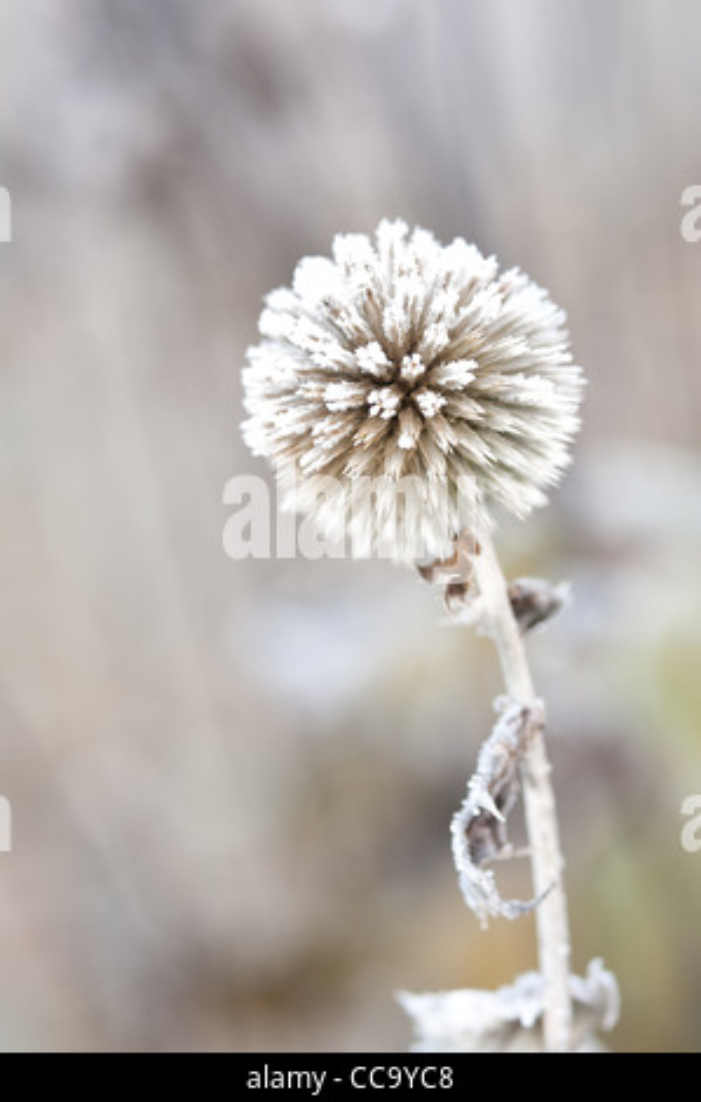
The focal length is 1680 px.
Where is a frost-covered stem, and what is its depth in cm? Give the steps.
Position in the image: (535, 810)
Edge pixels: (484, 533), (568, 1049)
Span in the image = sqrt((568 - 484)**2 + (1049 - 533)**2) = 523 px
Real span ~ 6.3 cm
Distance from the camera = focal length * real span / span in the image = 1680 * 6.3 / 523 = 20.2 cm
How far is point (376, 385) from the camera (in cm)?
19.4
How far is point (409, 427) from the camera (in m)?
0.192
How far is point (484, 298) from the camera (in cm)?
19.2
